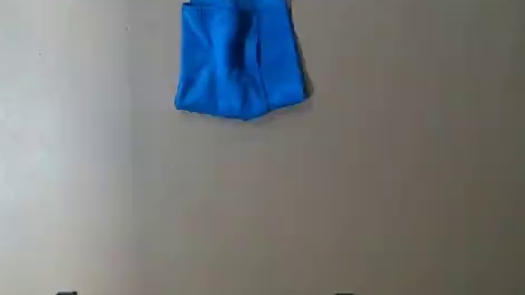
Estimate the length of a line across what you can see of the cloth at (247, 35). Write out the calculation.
Physical size: about 13.8 cm
Edge pixels: (181, 47), (292, 28)
Size in the image = sqrt((292 - 181)^2 + (47 - 28)^2) = 113 px
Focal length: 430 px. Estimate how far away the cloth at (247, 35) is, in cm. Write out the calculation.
Depth = focal length * physical size / size in the image = 430 * 13.8 / 113 = 52.5 cm
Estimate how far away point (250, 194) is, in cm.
58.8
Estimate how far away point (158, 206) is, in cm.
59.3
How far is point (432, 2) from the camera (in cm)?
52.5
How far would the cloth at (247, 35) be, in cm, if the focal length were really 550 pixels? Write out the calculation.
Depth = focal length * physical size / size in the image = 550 * 13.8 / 113 = 67.2 cm
